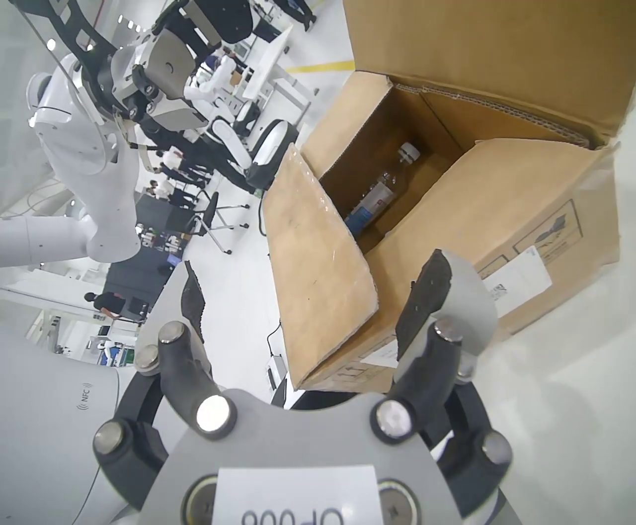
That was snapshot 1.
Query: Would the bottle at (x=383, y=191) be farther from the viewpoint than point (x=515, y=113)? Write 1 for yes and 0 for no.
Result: 1
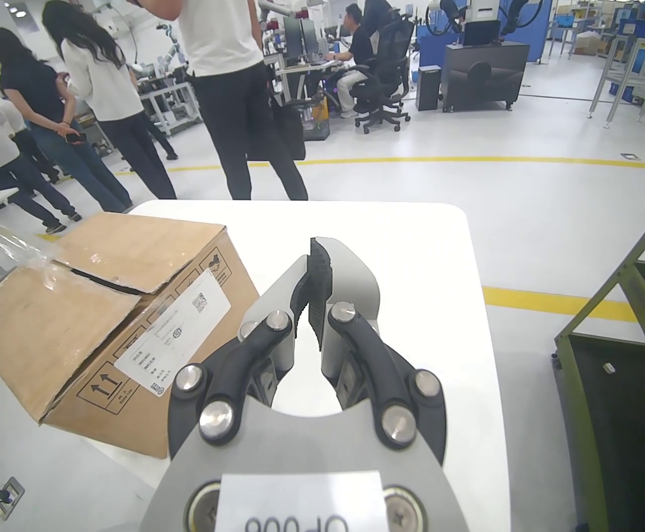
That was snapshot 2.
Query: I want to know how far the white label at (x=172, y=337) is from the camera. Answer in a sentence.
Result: Along the camera's viewing axis, the white label at (x=172, y=337) is 25.9 cm out.
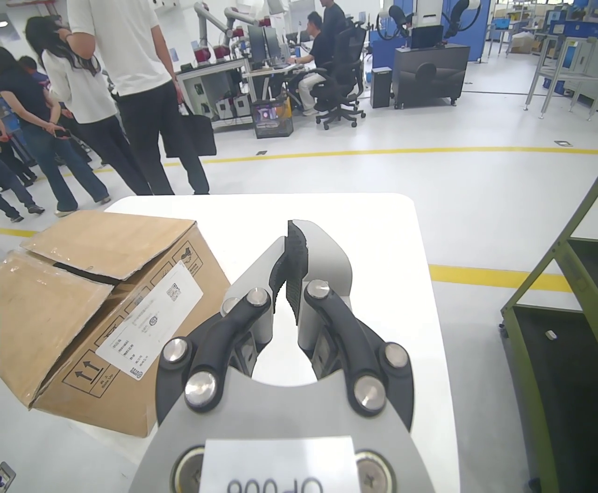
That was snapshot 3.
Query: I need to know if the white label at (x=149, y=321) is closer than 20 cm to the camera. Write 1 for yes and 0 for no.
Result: 0
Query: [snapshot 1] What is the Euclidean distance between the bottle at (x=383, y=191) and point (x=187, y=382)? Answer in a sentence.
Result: The estimated distance from point (x=187, y=382) to the bottle at (x=383, y=191) is 33.6 cm.
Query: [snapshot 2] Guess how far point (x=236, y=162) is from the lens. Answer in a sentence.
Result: Looking through the camera, point (x=236, y=162) is about 127.1 cm away.
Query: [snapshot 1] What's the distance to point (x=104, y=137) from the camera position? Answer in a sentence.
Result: The image puts point (x=104, y=137) at a depth of 28.4 cm.
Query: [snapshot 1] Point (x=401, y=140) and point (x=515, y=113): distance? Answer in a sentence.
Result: The straight-line distance between point (x=401, y=140) and point (x=515, y=113) is 20.7 cm.
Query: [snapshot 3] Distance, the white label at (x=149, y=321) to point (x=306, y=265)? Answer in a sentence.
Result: Between the white label at (x=149, y=321) and point (x=306, y=265), the distance is 25.1 cm.
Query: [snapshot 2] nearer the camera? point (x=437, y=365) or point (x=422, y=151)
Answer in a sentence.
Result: Of point (x=437, y=365) and point (x=422, y=151), the shallower in depth is point (x=437, y=365).
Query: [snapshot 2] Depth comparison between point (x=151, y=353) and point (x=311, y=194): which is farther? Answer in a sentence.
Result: Between point (x=311, y=194) and point (x=151, y=353), the one that lies farther from the camera is point (x=311, y=194).
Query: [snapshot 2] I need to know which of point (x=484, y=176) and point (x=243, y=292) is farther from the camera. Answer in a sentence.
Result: For point (x=484, y=176) versus point (x=243, y=292), the deeper object is point (x=484, y=176).
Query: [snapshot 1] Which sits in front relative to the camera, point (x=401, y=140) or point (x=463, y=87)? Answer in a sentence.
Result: Point (x=401, y=140) and point (x=463, y=87) differ in depth, and the closer of them is point (x=463, y=87).
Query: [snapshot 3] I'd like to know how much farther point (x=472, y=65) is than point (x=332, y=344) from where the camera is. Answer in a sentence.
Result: Depth-wise, point (x=472, y=65) exceeds point (x=332, y=344) by 411.1 cm.
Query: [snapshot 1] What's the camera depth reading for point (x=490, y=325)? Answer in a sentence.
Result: From the lens, point (x=490, y=325) is about 7.5 cm away.
